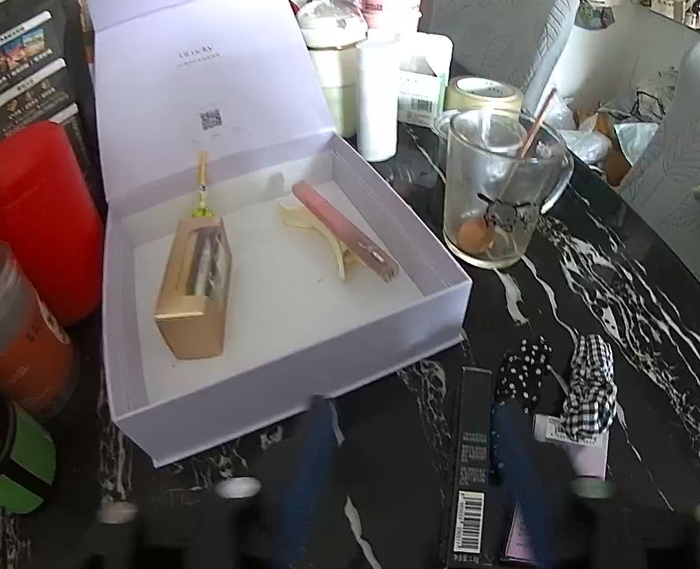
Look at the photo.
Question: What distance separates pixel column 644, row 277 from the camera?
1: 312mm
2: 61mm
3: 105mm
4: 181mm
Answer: 1

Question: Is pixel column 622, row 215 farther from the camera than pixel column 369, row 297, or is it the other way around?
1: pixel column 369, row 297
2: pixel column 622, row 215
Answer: 2

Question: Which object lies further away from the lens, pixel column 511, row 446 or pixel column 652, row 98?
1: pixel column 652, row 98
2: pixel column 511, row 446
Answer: 1

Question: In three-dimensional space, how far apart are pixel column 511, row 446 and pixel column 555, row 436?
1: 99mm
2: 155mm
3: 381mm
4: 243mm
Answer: 2

